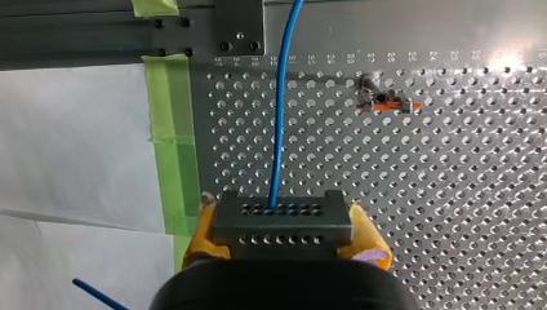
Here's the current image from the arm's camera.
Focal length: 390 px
Pixel [434, 39] and pixel [9, 62]: which is further from the camera?
Pixel [9, 62].

What distance separates pixel [439, 252] from the camera?
Roughly 44.6 centimetres.

Are the camera and pixel [412, 21] more than 20 centimetres apart? Write 1 for yes and 0 for no.
1

Pixel [501, 175] — depth?
Roughly 41.4 centimetres.

From where this photo was taken, how far away is pixel [245, 132]?
Roughly 43.6 centimetres.

